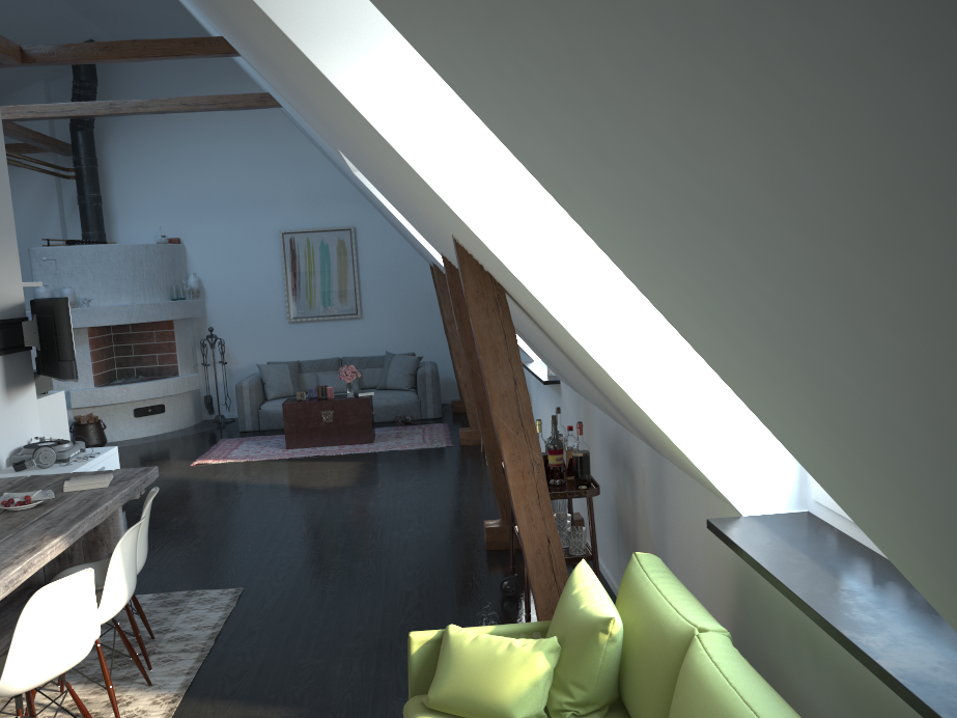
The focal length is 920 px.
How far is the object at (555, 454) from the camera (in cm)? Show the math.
Opposite edges: (555, 414), (556, 486)
Physical size ≈ 33.8 cm
Size in pixels = √((556 − 555)² + (486 − 414)²) = 72 px
Depth = focal length × physical size ÷ size in pixels = 920 × 33.8 ÷ 72 = 431.9 cm
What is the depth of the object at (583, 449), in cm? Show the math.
Opposite edges: (580, 421), (584, 484)
Physical size ≈ 29.5 cm
Size in pixels = √((584 − 580)² + (484 − 421)²) = 63 px
Depth = focal length × physical size ÷ size in pixels = 920 × 29.5 ÷ 63 = 430.8 cm
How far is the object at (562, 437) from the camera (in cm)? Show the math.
Opposite edges: (557, 407), (567, 460)
Physical size ≈ 27.6 cm
Size in pixels = √((567 − 557)² + (460 − 407)²) = 54 px
Depth = focal length × physical size ÷ size in pixels = 920 × 27.6 ÷ 54 = 470.2 cm
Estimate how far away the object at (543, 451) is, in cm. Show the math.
Opposite edges: (537, 418), (548, 480)
Physical size ≈ 29.8 cm
Size in pixels = √((548 − 537)² + (480 − 418)²) = 63 px
Depth = focal length × physical size ÷ size in pixels = 920 × 29.8 ÷ 63 = 435.2 cm
